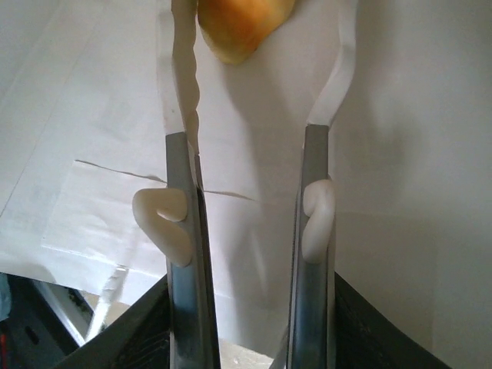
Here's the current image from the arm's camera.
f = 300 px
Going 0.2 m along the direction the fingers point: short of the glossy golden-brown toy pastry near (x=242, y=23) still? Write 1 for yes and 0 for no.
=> 0
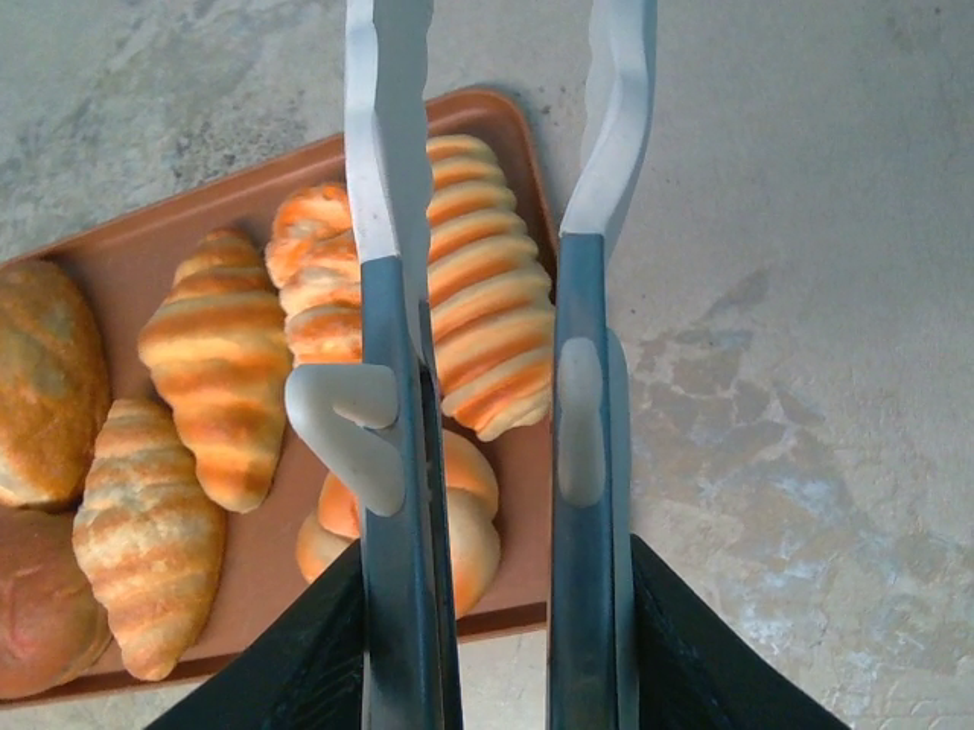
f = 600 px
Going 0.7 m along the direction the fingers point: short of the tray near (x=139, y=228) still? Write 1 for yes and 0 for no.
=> 0
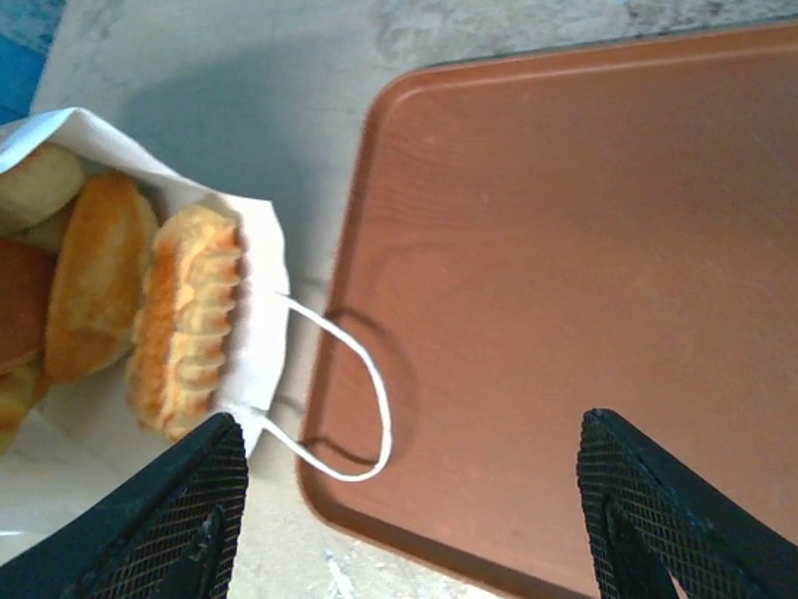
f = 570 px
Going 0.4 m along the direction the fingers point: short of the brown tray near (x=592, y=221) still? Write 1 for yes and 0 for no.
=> 0
